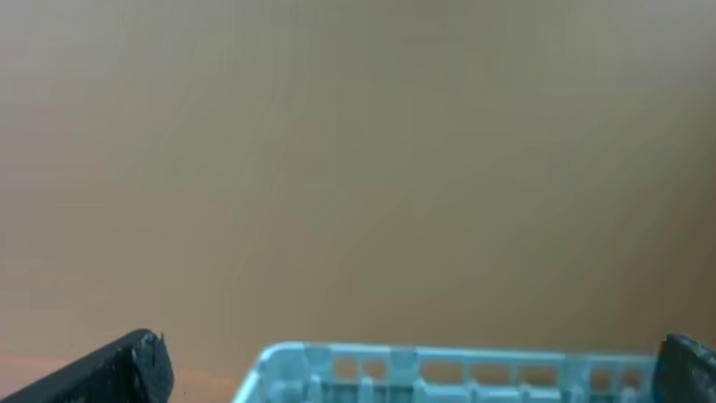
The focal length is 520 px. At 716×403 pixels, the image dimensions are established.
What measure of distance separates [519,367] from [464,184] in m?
0.21

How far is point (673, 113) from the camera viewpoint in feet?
1.80

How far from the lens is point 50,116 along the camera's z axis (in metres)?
0.69

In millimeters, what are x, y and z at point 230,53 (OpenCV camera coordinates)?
(-153, -181, 633)

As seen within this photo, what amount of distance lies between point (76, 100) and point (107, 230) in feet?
0.56

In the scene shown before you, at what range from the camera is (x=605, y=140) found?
1.871 ft

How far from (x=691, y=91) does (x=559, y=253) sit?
0.24 m

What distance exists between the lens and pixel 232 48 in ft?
2.07

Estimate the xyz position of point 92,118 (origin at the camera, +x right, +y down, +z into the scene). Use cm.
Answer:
(-33.4, -10.7, 68.1)

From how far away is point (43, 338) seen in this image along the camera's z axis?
2.465 feet

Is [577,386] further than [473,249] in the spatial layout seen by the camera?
No

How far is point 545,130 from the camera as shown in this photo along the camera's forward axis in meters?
0.58

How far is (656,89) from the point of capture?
54.8cm

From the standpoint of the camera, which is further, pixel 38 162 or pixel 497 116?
pixel 38 162

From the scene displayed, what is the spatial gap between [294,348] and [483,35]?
1.344ft

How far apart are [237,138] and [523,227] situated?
0.37 meters

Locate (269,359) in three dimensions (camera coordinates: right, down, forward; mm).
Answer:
(-90, 163, 558)

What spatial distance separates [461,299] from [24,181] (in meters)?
0.59

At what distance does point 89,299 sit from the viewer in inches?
28.72

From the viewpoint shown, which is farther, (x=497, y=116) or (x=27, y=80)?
(x=27, y=80)

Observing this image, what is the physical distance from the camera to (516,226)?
0.61 metres
